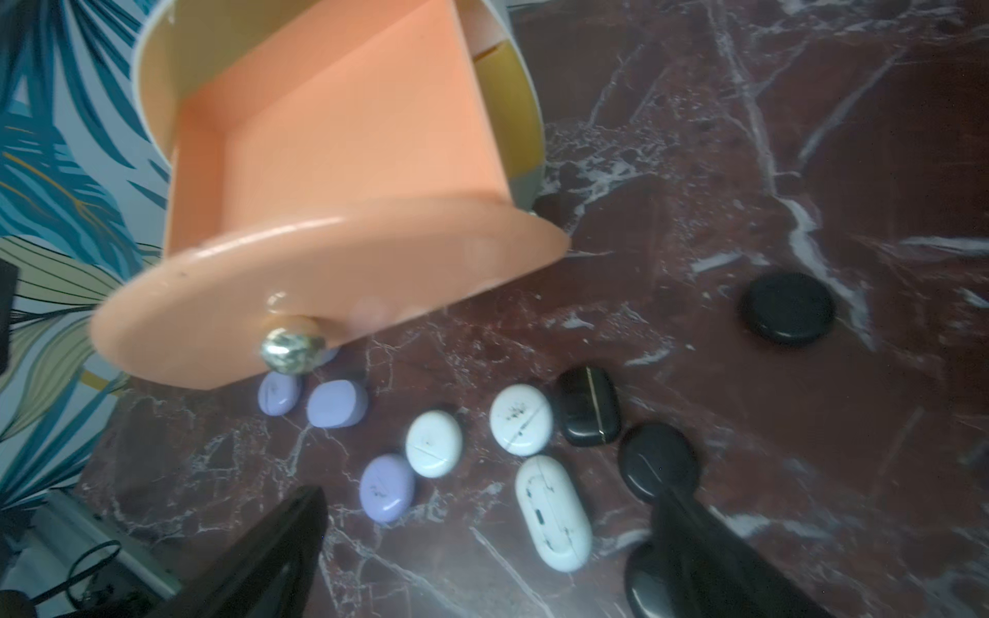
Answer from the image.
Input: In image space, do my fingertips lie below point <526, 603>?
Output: no
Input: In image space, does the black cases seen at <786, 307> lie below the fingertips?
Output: no
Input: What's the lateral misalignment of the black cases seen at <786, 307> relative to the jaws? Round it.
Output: right by 0.20 metres
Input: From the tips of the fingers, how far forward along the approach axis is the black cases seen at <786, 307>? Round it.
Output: 0.14 metres
